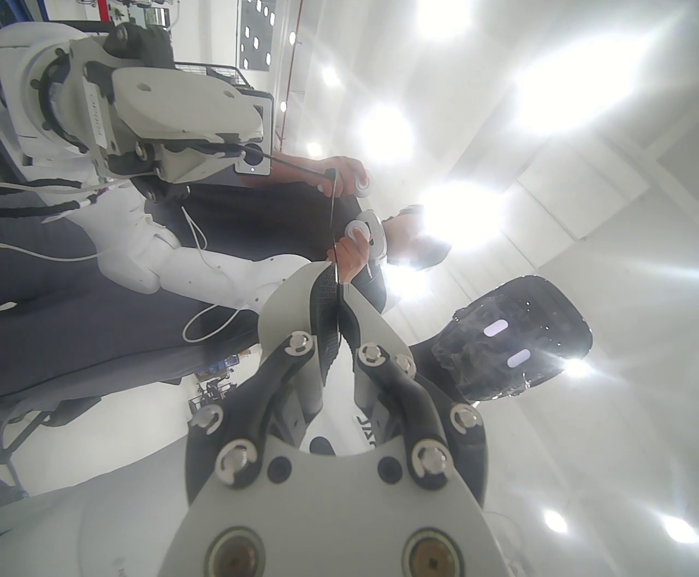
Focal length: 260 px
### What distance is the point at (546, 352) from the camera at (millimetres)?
The point at (546, 352) sits about 350 millimetres away.

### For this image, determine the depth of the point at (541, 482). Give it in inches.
Depth: 131.3 inches.

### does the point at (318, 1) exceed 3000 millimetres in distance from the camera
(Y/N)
Y

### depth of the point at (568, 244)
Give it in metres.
The point at (568, 244) sits about 4.363 metres away.

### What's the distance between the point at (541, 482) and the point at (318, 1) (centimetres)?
991.1 centimetres or so.

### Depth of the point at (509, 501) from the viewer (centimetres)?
About 348.6 centimetres from the camera.

